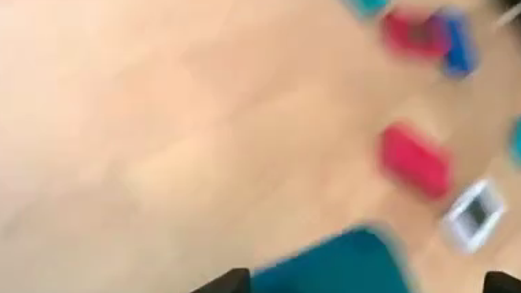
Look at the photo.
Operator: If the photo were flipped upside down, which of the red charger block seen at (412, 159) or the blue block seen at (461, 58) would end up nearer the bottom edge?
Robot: the blue block
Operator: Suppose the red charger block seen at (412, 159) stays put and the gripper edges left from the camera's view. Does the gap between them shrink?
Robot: no
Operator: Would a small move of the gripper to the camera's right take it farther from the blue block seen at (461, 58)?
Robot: no
